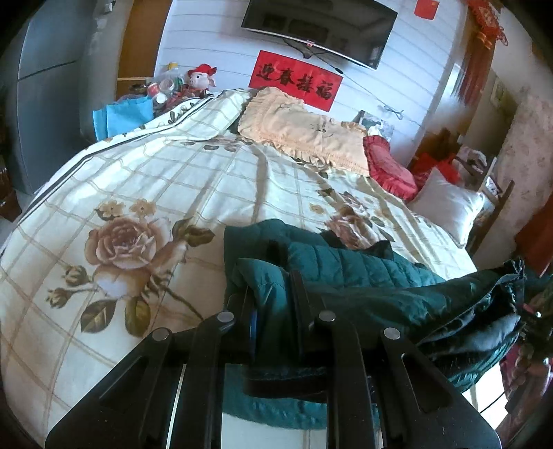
* **the yellow frilled pillow cover located at (300, 131) observed depth:** 35.8 in
* **range to the floral checked cover located at (155, 193):** 15.7 in
* **closer to viewer the dark green quilted jacket located at (363, 276) vs the spot at pixel (427, 163):** The dark green quilted jacket located at (363, 276)
* **3D distance between the floral checked cover located at (155, 193) and the yellow frilled pillow cover located at (300, 131):** 28.8 in
* **the spot at pixel (147, 74) to the spot at pixel (367, 241) depth separation:** 16.9 in
